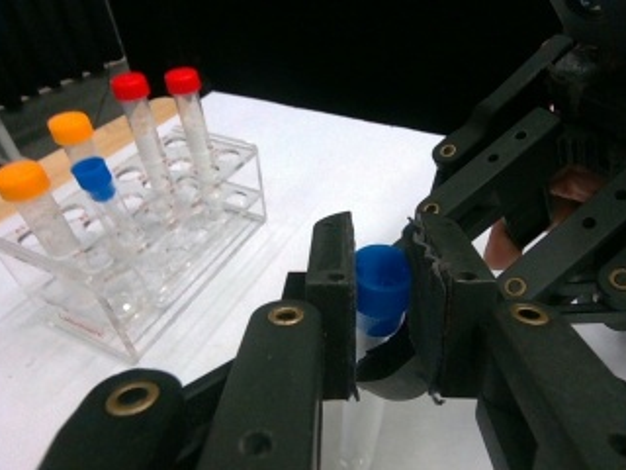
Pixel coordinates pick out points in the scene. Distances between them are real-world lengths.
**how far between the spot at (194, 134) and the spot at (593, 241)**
around 27.1 cm

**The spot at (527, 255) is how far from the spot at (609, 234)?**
around 1.9 cm

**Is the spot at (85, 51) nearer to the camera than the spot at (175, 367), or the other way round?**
the spot at (175, 367)

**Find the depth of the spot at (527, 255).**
around 10.8 cm

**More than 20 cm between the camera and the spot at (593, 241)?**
no

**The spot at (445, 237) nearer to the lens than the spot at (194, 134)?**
yes

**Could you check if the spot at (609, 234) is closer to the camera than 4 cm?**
no

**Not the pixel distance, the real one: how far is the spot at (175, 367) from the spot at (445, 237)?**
around 22.4 cm

